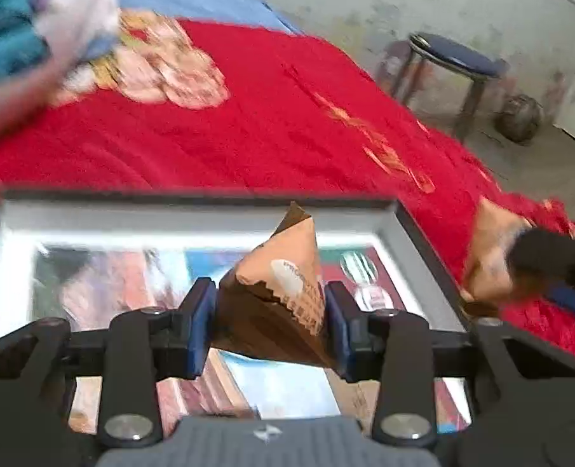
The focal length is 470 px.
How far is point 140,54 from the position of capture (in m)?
0.570

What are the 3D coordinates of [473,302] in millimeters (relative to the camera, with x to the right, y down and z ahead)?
(78, 30, 187)

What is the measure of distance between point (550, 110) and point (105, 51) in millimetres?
2754

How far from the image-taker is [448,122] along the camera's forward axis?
1947mm

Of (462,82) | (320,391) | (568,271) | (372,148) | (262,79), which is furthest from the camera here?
(462,82)

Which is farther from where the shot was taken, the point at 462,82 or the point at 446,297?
the point at 462,82

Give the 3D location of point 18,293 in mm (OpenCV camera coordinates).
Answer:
(-169, 42, 264)

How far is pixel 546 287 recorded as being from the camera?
0.545ft

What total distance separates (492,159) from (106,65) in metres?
1.780

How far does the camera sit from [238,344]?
144mm

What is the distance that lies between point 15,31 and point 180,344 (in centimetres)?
34.7

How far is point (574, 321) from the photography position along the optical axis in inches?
15.49

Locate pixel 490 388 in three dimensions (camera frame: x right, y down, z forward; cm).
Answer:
(3.5, 2.8, 7.5)

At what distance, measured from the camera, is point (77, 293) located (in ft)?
0.924

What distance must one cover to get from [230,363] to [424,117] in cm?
179.8

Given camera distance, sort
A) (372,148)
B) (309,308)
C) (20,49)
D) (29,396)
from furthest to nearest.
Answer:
(372,148)
(20,49)
(309,308)
(29,396)

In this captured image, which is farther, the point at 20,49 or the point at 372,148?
the point at 372,148

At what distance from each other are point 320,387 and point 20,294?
0.197 meters

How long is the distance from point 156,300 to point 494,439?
266 millimetres

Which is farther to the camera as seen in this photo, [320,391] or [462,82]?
[462,82]

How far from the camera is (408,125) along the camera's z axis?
646 mm

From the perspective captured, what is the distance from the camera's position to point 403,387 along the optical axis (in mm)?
75

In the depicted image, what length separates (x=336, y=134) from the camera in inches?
20.85
